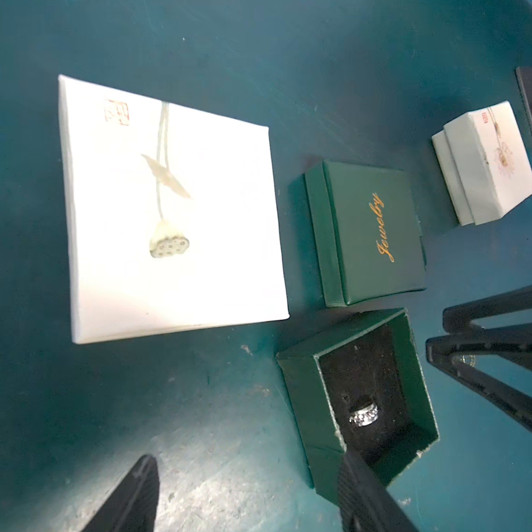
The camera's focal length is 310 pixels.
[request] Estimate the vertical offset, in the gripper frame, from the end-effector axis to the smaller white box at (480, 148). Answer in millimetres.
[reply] 57 mm up
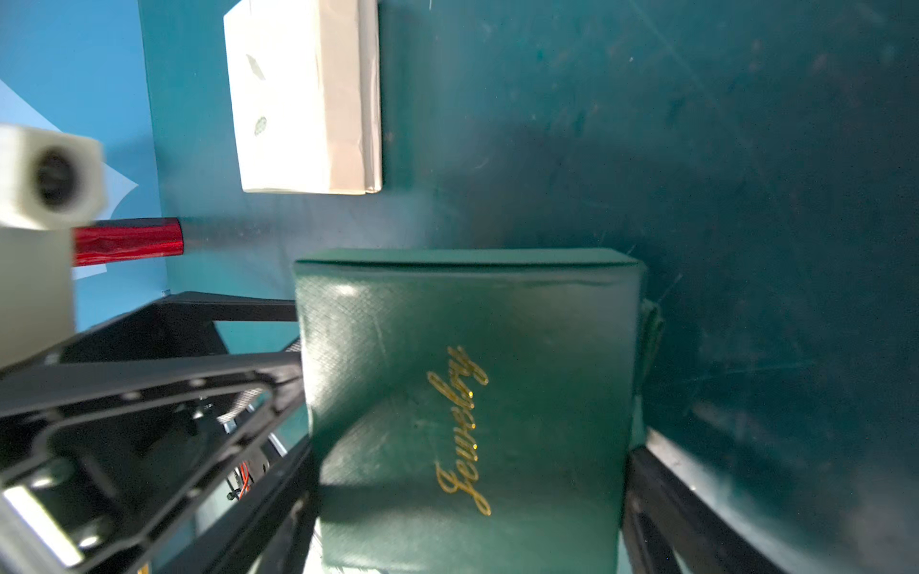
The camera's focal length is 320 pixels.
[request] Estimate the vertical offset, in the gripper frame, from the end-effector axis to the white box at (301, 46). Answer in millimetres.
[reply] 108 mm up
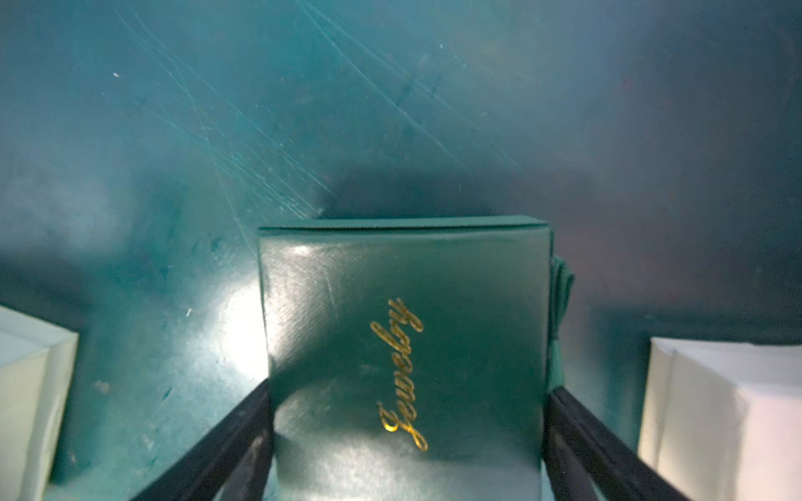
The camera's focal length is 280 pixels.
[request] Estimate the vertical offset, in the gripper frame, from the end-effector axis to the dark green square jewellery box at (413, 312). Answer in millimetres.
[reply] 37 mm up
